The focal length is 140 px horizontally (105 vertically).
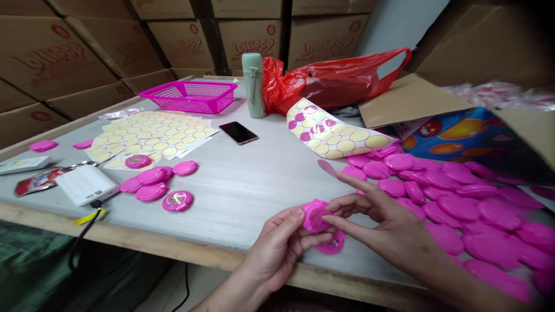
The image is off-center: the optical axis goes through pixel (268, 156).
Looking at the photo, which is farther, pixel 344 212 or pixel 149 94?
pixel 149 94

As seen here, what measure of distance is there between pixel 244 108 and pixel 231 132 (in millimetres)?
162

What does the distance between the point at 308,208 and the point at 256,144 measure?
0.977ft

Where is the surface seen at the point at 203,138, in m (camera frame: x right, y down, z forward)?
(-0.215, -0.080, 0.449)

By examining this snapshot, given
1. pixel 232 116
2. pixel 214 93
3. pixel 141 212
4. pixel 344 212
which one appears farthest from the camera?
pixel 214 93

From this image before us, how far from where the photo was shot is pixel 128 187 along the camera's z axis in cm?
30.8

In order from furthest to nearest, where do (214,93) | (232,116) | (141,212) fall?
(214,93) > (232,116) > (141,212)

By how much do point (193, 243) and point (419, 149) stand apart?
584 mm

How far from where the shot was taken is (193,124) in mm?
503

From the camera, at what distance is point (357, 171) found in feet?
1.080

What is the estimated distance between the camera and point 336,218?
0.176 meters

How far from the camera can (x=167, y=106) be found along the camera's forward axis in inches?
23.95

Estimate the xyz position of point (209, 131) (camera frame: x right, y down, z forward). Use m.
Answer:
(-0.206, -0.117, 0.474)

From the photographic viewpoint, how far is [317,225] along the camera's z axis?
0.189 m

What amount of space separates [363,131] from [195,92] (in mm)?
814

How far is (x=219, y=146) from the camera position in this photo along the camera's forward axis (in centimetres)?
42.4

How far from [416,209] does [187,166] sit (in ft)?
1.662

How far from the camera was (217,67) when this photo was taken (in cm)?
133.2

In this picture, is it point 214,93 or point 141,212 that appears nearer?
point 141,212

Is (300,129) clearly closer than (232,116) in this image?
Yes

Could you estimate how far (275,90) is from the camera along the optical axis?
1.397 feet

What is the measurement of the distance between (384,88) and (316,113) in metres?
0.254

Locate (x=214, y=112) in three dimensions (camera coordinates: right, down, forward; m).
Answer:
(-0.228, -0.251, 0.573)
